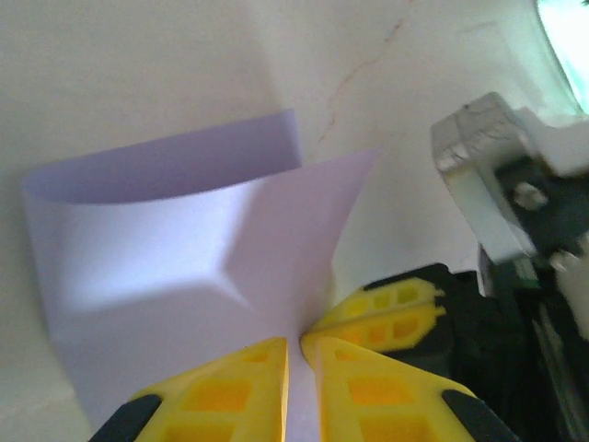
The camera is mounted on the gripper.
How distant is point (243, 122) from point (386, 367)? I need it in cm. Just about 9.3 centimeters.
What distance separates point (243, 122) from the camera? I need it in cm. Depth: 12.9 centimeters.
Guess how far point (161, 277) is from the lens. I need it in cm. Somewhere near 11.8 centimeters.
What's the z-distance of point (567, 257) from the camera? I need it in cm. 9.7 centimeters or so.
How far back is point (357, 179) relative to point (478, 298), as seen by the camera? I need it in cm. About 4.4 centimeters.
Does point (386, 367) appear deeper in the image than point (235, 159)? Answer yes or no. No
